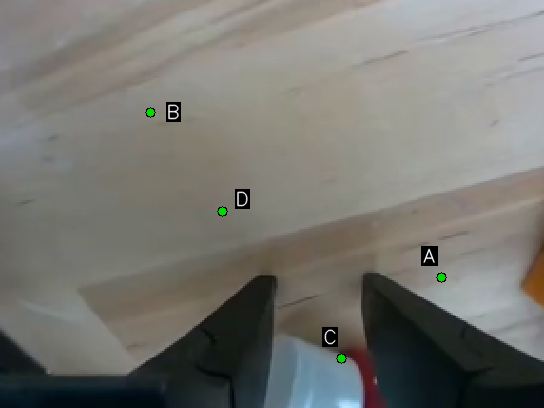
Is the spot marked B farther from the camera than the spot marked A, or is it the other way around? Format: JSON {"value": "spot marked A"}
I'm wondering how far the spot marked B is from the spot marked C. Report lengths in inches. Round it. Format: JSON {"value_in": 3}
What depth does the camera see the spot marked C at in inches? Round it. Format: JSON {"value_in": 5}
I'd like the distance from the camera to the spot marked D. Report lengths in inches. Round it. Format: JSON {"value_in": 4}
